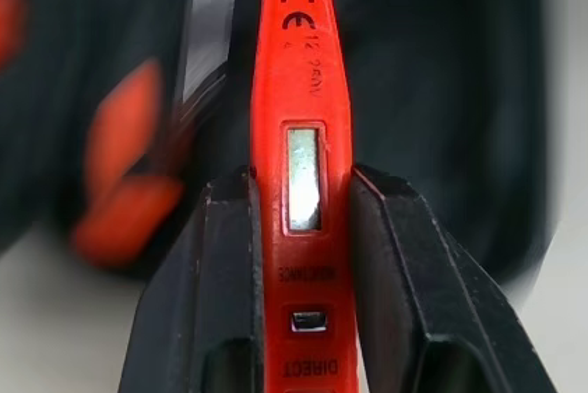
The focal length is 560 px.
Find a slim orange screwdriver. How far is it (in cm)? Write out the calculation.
Location: (291, 83)
Endpoints: (250, 136), (351, 134)
Size in pixels = √((351 − 250)² + (136 − 134)²) = 101 px
Real size ≈ 1.7 cm
Distance = focal length × real size / size in pixels = 560 × 1.7 / 101 = 9.4 cm
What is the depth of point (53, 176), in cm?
15.0
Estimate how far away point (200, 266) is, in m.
0.067
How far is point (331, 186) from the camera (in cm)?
9.1
